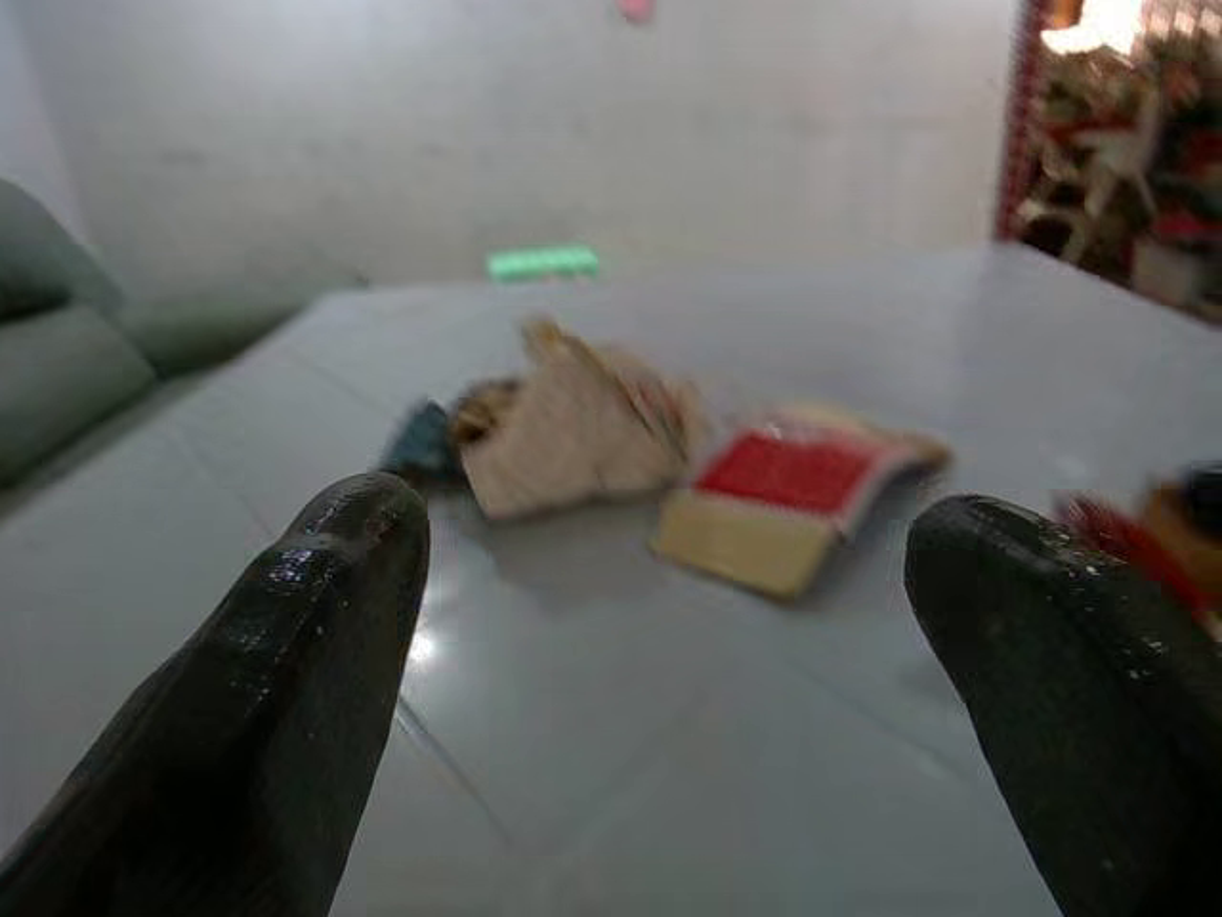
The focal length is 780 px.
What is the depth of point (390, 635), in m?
0.09
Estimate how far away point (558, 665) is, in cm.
27.7
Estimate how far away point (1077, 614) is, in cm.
7.1
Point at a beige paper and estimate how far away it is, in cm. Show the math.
Pixel: (575, 409)
Opposite edges: (451, 431), (693, 390)
Size in pixels = √((693 − 451)² + (431 − 390)²) = 245 px
Actual size ≈ 12.0 cm
Distance = focal length × actual size ÷ size in pixels = 780 × 12.0 ÷ 245 = 38.2 cm
